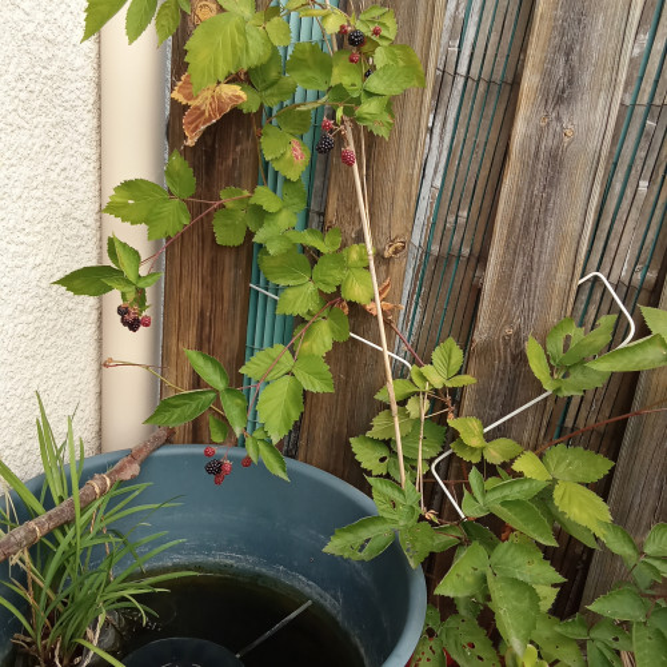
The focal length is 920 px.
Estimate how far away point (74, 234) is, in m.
1.178
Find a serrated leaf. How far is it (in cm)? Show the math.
Pixel: (224, 48)
Endpoints: (188, 67), (263, 31)
Apparent size = sqrt((263 - 188)**2 + (67 - 31)**2) = 83 px
Actual size ~ 8.7 cm
Distance = focal length * actual size / apparent size = 920 * 8.7 / 83 = 96.4 cm
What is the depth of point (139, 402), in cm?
129.1
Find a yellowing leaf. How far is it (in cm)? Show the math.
Pixel: (204, 106)
Endpoints: (183, 116), (240, 88)
Apparent size = sqrt((240 - 183)**2 + (116 - 88)**2) = 64 px
Actual size ~ 7.6 cm
Distance = focal length * actual size / apparent size = 920 * 7.6 / 64 = 109.2 cm
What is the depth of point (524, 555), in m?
1.017
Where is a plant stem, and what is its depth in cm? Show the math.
Pixel: (378, 306)
Endpoints: (346, 119), (404, 487)
Apparent size = sqrt((404 - 346)**2 + (487 - 119)**2) = 373 px
Actual size ~ 45.2 cm
Distance = focal length * actual size / apparent size = 920 * 45.2 / 373 = 111.5 cm
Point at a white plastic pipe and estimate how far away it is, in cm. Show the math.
Pixel: (128, 163)
Endpoints: (124, 15), (124, 447)
Apparent size = 447 - 15 = 432 px
Actual size ~ 55.5 cm
Distance = focal length * actual size / apparent size = 920 * 55.5 / 432 = 118.2 cm
